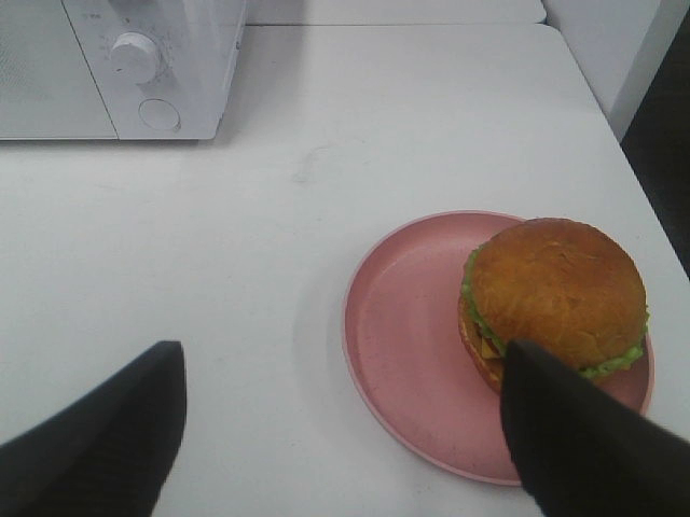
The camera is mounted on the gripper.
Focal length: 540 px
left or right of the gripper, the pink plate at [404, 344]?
right

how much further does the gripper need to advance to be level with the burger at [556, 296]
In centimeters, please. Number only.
16.2

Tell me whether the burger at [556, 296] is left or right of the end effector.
right

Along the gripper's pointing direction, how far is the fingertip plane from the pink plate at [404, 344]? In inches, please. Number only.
8.9

